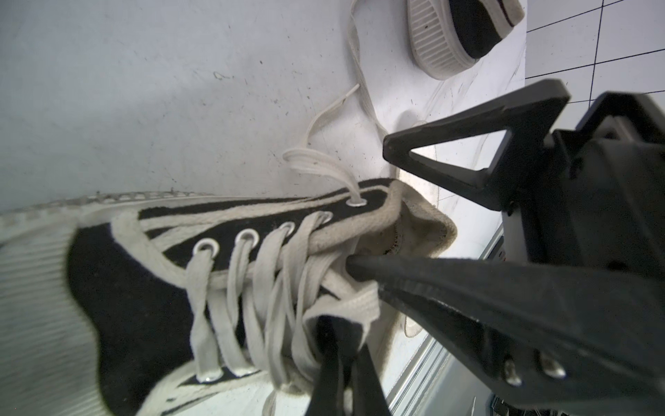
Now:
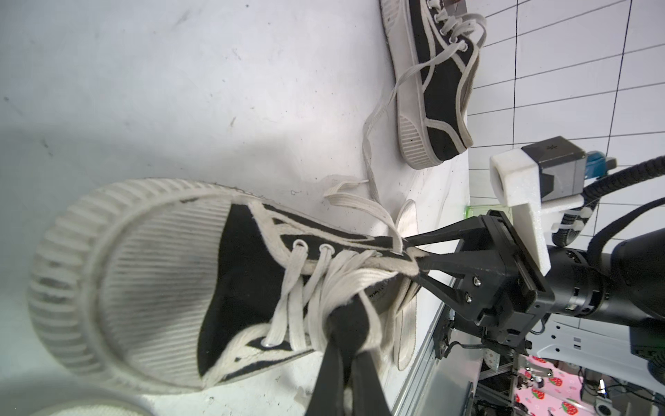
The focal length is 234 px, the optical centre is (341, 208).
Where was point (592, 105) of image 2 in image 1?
out of view
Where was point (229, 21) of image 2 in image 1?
out of view
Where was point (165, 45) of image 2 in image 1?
out of view
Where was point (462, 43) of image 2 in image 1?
out of view
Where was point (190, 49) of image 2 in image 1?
out of view
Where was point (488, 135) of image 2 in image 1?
[558, 56]
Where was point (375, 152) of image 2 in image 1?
[369, 45]
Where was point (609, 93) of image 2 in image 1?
out of view
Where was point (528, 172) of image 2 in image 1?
moved
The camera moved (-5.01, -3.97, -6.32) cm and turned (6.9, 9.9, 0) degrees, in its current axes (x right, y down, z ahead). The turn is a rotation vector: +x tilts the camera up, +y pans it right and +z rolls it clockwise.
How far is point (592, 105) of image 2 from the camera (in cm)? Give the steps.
Same point in image 1: out of view, so can't triangulate
Estimated depth ≈ 49.4 cm
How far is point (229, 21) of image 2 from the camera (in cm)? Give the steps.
Same point in image 1: out of view, so can't triangulate
Estimated depth ≈ 13.5 cm
